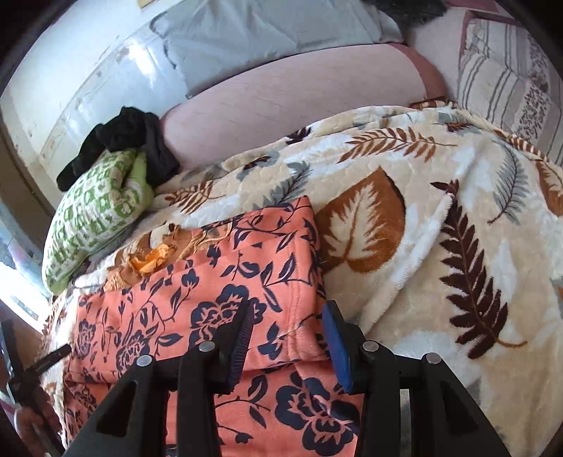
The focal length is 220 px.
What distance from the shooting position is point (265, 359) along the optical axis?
140 mm

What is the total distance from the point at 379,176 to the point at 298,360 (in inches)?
9.07

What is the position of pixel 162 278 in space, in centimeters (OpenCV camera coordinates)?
(-15.7, 3.9, 24.2)

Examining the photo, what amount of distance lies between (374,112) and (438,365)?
0.44 metres

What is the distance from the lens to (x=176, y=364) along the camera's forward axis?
0.07 meters

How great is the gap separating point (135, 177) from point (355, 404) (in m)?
0.56

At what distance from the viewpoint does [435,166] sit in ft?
0.72

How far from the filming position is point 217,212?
0.31 m

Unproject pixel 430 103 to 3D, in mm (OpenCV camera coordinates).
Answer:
(317, -315, 312)

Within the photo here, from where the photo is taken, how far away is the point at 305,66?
342mm

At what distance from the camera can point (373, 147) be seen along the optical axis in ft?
0.96

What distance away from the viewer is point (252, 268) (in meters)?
0.21

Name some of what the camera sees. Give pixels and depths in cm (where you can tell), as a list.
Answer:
- garment (197,281): 22.2 cm
- pink sheet (289,105): 36.8 cm
- grey pillow (267,31)

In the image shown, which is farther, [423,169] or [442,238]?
[423,169]

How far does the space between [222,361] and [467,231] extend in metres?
0.22

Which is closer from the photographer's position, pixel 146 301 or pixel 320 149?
pixel 146 301

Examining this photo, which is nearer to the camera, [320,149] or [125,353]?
[125,353]

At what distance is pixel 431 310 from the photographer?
13.1cm
